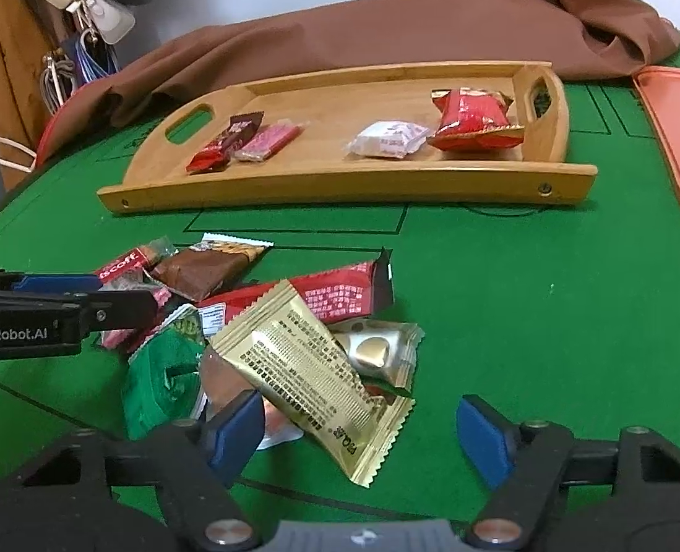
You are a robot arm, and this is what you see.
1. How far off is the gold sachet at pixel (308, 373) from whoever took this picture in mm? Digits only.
163
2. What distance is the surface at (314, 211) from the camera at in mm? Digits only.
303
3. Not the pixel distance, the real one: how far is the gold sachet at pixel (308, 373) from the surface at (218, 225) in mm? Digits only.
186
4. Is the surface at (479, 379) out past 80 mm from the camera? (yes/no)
Yes.
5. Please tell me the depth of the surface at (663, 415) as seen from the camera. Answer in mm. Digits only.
141
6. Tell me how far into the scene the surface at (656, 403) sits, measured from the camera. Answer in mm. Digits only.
146
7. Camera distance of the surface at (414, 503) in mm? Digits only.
143
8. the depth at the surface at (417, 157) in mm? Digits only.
311
